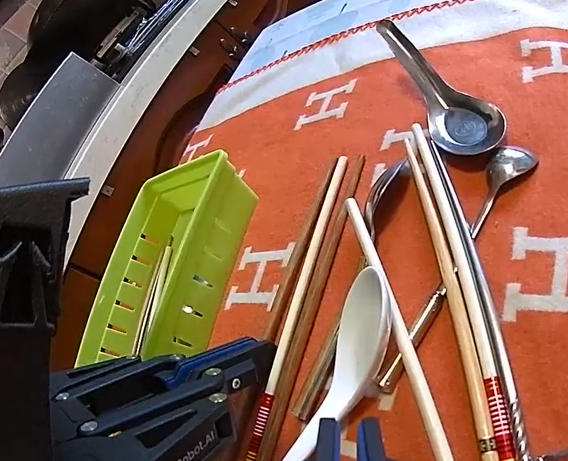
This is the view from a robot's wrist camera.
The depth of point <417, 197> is 202 millimeters.
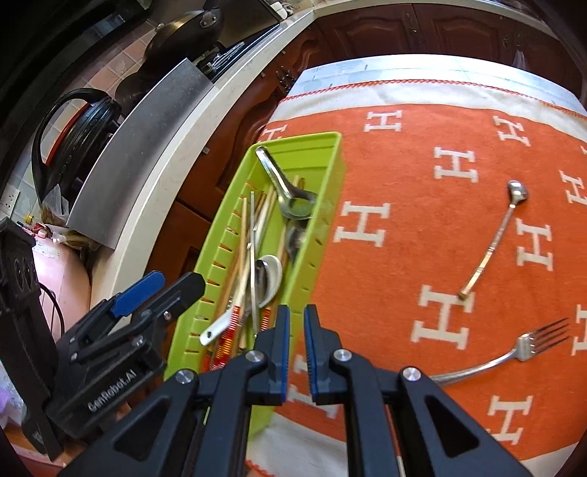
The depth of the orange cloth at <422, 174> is 191 millimeters.
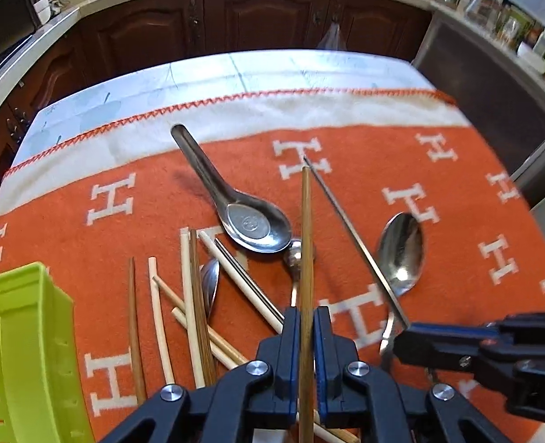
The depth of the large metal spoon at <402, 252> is 182 millimeters.
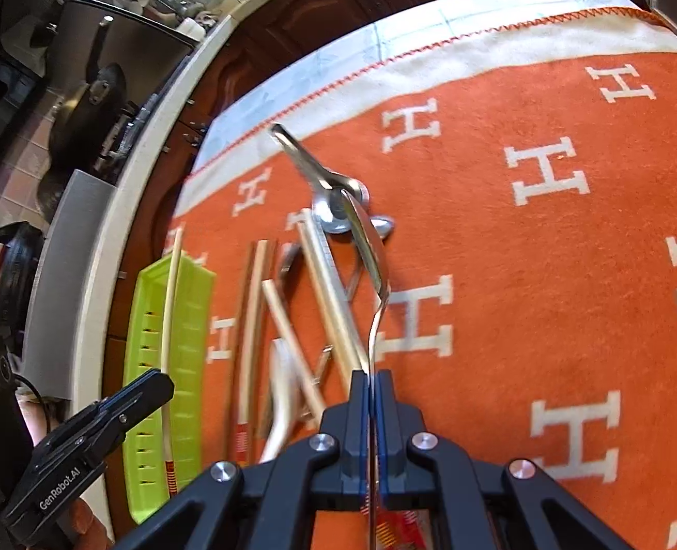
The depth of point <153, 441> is 286 millimeters.
